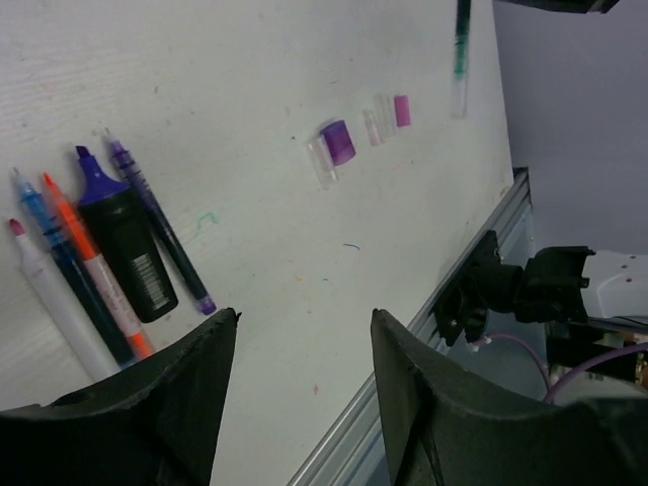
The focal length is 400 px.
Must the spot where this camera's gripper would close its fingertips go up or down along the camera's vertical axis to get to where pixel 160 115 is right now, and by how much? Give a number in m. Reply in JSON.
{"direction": "up", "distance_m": 0.100}

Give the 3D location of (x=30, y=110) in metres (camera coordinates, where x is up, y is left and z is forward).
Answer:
(0.063, 0.139, 0.182)

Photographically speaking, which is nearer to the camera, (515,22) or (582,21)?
(582,21)

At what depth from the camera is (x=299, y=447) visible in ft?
1.09

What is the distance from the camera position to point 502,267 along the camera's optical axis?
1.705ft

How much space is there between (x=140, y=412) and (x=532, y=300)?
487mm

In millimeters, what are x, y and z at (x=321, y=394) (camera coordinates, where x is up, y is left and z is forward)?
(-132, 8, 350)

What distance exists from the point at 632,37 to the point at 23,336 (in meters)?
0.74

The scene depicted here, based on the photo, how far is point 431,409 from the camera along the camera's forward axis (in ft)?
0.23

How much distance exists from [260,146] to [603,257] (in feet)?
1.31

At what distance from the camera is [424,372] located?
0.281ft

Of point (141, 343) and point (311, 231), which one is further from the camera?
point (311, 231)

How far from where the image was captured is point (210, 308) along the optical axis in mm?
252

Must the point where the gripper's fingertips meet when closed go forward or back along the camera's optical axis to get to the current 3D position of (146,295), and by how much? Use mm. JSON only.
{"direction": "forward", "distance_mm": 67}

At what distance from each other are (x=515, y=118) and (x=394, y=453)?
0.71m

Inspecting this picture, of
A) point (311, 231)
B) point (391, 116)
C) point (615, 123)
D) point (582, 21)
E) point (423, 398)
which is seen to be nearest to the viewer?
point (423, 398)

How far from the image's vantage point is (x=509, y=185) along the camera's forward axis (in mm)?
685

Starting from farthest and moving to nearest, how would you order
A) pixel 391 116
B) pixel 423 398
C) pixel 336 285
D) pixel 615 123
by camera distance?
pixel 615 123, pixel 391 116, pixel 336 285, pixel 423 398

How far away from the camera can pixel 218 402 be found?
0.380ft

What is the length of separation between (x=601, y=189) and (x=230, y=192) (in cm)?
66.3

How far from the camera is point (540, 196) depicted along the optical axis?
0.73 m

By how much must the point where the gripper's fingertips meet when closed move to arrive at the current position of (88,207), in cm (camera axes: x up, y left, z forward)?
(4.3, 11.0, 4.3)

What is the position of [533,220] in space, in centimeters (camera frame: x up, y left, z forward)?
(5.1, -39.5, 76.5)

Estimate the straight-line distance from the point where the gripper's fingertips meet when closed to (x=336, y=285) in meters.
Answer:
0.21

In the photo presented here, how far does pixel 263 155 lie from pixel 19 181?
0.15 metres

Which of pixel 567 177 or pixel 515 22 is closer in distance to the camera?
pixel 515 22

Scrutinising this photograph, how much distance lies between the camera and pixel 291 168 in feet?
1.00
